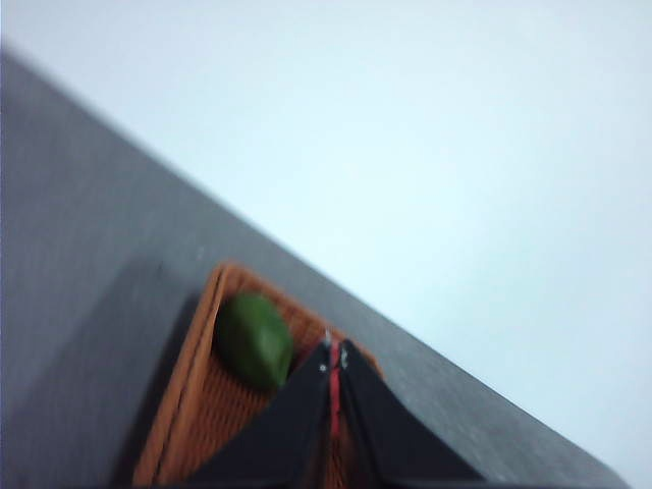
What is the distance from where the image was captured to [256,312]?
37.7cm

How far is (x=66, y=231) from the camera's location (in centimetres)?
39.6

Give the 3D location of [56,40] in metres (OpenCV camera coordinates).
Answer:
(-0.380, -0.274, 0.624)

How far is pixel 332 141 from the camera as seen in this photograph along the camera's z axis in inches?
27.94

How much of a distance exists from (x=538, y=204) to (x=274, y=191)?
44.2cm

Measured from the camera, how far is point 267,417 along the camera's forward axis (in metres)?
0.086

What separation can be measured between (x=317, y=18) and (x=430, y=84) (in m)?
0.187

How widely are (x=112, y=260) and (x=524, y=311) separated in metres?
0.720

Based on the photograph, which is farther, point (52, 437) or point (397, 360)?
point (397, 360)

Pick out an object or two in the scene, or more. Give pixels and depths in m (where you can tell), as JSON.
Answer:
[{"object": "basket", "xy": [193, 406]}, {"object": "green fruit", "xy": [254, 339], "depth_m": 0.366}]

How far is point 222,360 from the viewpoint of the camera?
382 mm

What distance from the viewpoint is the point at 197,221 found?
0.598 m

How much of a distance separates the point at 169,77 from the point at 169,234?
0.266 metres

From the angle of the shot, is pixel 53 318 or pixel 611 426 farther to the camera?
pixel 611 426

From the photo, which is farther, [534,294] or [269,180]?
[534,294]

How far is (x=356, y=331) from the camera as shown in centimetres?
68.0

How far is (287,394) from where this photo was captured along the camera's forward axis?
9.5cm

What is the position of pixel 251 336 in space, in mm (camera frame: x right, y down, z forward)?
(-70, 74, 366)
